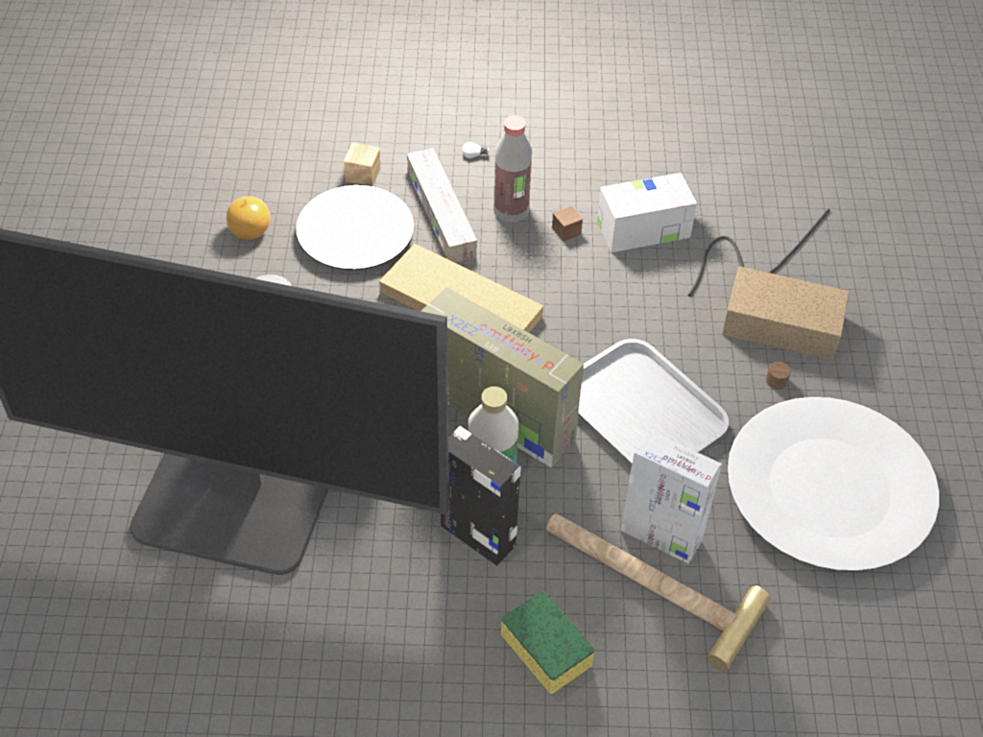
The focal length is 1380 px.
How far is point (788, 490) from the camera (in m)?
1.760
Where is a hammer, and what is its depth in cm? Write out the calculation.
Location: (672, 590)
Opposite edges: (554, 514), (748, 634)
Size in the image = √((748 - 554)² + (634 - 514)²) = 228 px
Actual size ≈ 27.4 cm
Distance = focal length × actual size / size in the image = 1380 × 27.4 / 228 = 165.8 cm
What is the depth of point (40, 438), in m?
1.794
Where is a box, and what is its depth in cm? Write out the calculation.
Location: (646, 212)
Opposite edges: (597, 221), (696, 203)
Size in the image = √((696 - 597)² + (221 - 203)²) = 101 px
Actual size ≈ 14.7 cm
Distance = focal length × actual size / size in the image = 1380 × 14.7 / 101 = 200.9 cm
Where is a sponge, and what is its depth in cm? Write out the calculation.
Location: (547, 642)
Opposite edges: (518, 606), (576, 676)
Size in the image = √((576 - 518)² + (676 - 606)²) = 91 px
Actual size ≈ 10.3 cm
Distance = focal length × actual size / size in the image = 1380 × 10.3 / 91 = 156.2 cm
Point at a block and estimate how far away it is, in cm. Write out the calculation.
Location: (362, 164)
Opposite edges: (358, 184), (365, 145)
Size in the image = √((365 - 358)² + (184 - 145)²) = 40 px
Actual size ≈ 5.9 cm
Distance = focal length × actual size / size in the image = 1380 × 5.9 / 40 = 203.6 cm
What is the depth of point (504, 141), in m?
1.962
